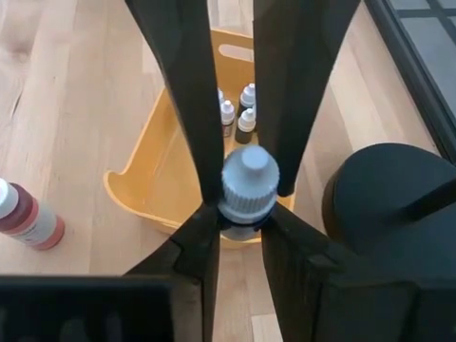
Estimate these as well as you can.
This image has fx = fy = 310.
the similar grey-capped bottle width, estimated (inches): 0.6
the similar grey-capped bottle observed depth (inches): 3.2
